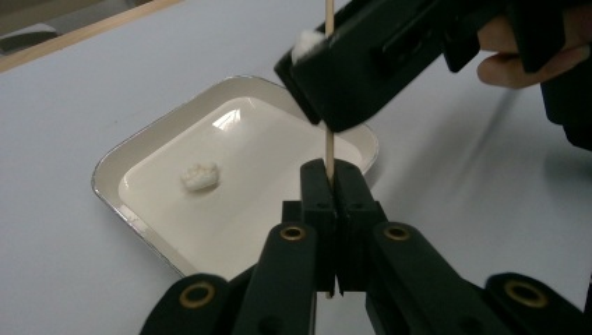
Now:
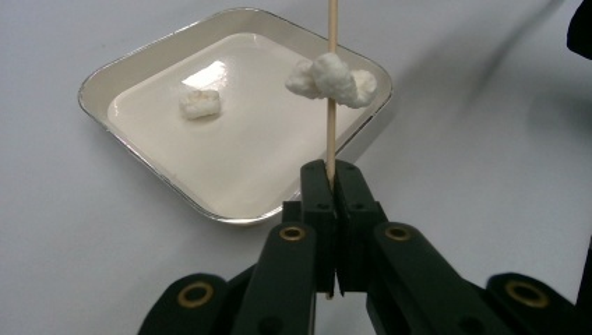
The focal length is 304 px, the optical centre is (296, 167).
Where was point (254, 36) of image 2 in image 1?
[250, 100]
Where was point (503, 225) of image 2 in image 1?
hidden
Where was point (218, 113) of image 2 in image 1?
[216, 183]
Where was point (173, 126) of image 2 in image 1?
[176, 198]
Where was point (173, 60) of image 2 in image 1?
[177, 132]
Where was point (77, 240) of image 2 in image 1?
[90, 320]
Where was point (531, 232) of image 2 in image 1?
hidden
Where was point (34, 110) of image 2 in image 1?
[56, 191]
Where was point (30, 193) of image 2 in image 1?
[51, 274]
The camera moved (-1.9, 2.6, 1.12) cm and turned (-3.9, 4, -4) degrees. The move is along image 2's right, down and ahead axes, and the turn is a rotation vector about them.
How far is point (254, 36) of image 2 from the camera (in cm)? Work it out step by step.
Match in image 1: (250, 100)
Lens distortion: small
Corrected for the turn = (250, 100) rotated by (3.9, -4, 4) degrees = (233, 73)
Shift in y = 73 - 36 = 37 px
Pixels from centre = 73 - 167 = -94 px
Depth = (focal length * move down - pixels from centre * move ahead) / shift = (304 * 2.6 - (-94) * 1.12) / 37 = (790.4 - (-105.28)) / 37 = 895.68 / 37 = 24.2 cm
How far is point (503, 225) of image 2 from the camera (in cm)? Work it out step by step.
Match in image 1: hidden, so can't triangulate
Depth ~ 15.8 cm
